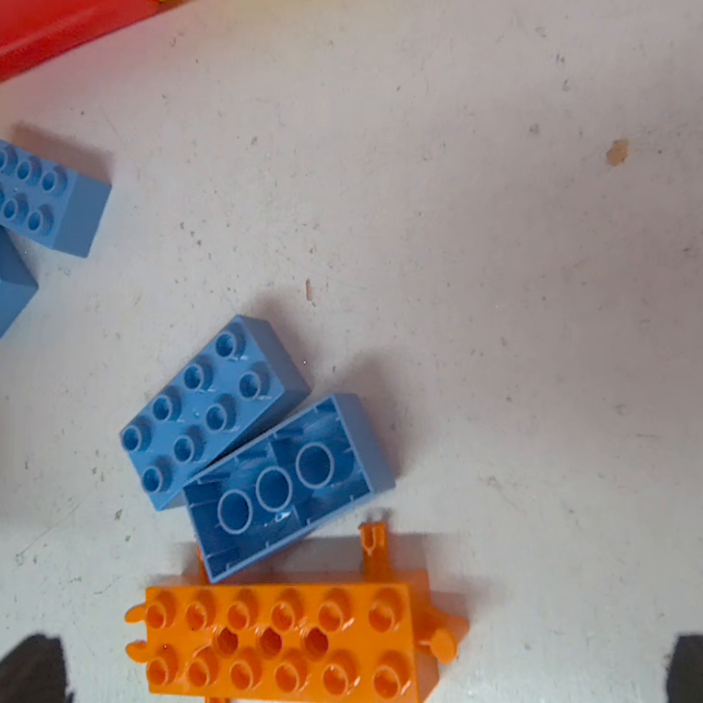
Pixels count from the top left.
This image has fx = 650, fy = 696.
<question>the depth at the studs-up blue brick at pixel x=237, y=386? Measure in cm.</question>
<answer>21.7 centimetres</answer>
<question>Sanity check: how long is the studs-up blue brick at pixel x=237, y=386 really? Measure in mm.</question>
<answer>67 millimetres</answer>
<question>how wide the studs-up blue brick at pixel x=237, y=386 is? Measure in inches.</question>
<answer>1.2 inches</answer>
